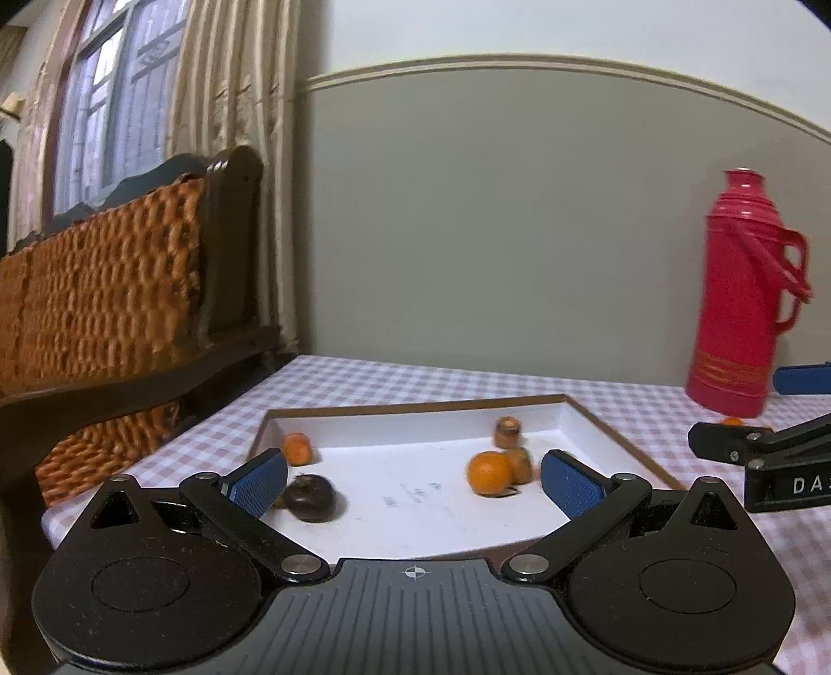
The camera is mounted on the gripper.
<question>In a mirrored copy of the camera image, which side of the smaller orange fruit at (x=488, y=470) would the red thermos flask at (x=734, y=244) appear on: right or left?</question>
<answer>left</answer>
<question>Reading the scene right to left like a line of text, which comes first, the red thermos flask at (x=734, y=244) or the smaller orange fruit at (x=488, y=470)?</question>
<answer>the red thermos flask</answer>
